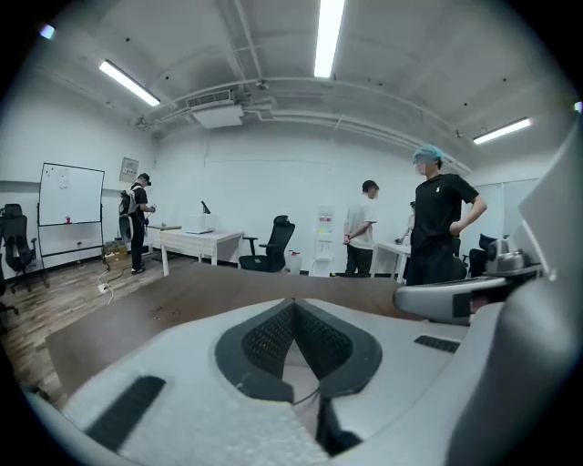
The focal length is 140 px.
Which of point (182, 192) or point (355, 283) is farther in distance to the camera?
point (182, 192)

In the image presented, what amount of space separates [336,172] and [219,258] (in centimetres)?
283.6

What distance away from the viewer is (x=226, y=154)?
245.6 centimetres

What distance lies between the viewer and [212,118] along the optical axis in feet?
6.377

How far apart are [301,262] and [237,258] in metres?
1.259

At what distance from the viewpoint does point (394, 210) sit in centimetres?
237.2

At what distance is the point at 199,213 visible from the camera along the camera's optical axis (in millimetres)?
2536

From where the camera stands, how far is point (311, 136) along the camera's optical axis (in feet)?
7.789

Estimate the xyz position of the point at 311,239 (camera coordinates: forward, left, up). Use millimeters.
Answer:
(2476, -383, -171)

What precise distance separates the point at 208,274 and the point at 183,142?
3654mm

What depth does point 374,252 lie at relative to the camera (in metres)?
2.408

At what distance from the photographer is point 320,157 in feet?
7.861

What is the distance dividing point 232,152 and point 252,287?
2.820 metres

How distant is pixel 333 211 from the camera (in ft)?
7.988

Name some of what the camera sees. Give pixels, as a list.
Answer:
- fine wire (308, 397)

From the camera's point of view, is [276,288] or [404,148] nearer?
[276,288]

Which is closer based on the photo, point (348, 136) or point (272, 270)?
point (272, 270)

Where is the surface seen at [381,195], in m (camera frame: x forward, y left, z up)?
(2.374, -1.770, 0.692)
